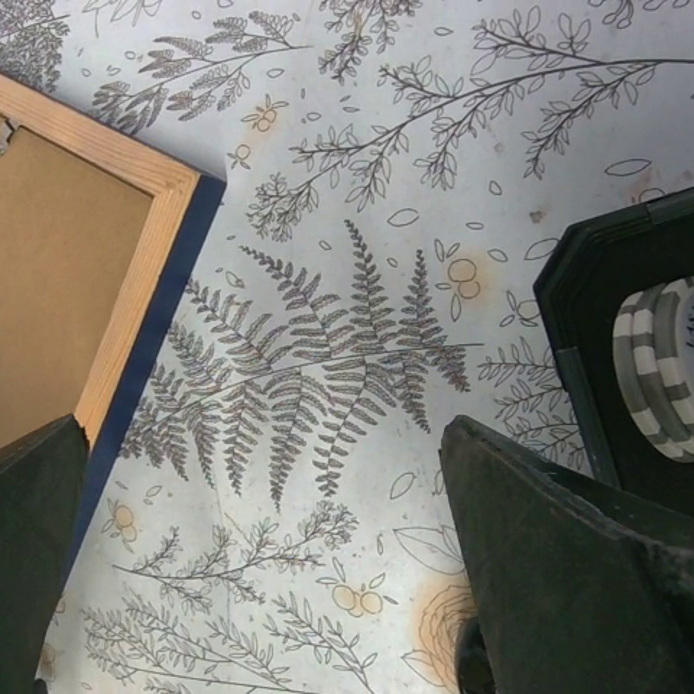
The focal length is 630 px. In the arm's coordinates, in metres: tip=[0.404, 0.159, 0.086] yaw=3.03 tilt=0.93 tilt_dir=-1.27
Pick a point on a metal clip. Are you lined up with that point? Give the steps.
Metal clip: pixel (9, 126)
Where the gripper would land if lowered straight down: (373, 395)
Gap right in the image ≈ -0.169 m
Gap up in the image ≈ 0.118 m
Image right, in the arm's axes = (cos(yaw), sin(yaw)) = (cos(3.03), sin(3.03)) = (-0.994, 0.111)
Image up, in the arm's axes = (-sin(yaw), cos(yaw)) = (-0.111, -0.994)
Move = gap right · image right + gap up · image up = -0.169 · (-0.994, 0.111) + 0.118 · (-0.111, -0.994) = (0.155, -0.136) m
New position = tip + move = (0.404, 0.159) + (0.155, -0.136) = (0.559, 0.023) m
Length of the move = √(0.155² + (-0.136)²) = 0.206 m
Lined up (within 0.02 m)? 0.206 ≥ 0.02, so no
